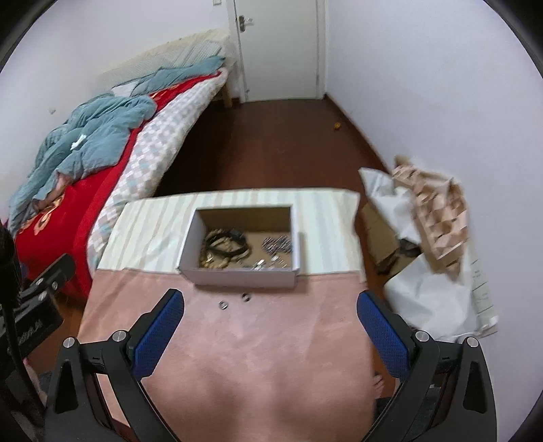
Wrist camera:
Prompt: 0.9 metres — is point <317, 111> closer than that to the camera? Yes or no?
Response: No

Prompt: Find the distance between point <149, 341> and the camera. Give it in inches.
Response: 2.6

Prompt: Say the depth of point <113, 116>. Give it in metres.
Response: 0.689

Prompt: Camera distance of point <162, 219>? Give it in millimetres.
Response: 450

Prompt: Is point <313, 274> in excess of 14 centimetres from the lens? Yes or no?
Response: Yes

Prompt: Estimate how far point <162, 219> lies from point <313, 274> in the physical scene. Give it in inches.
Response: 14.1

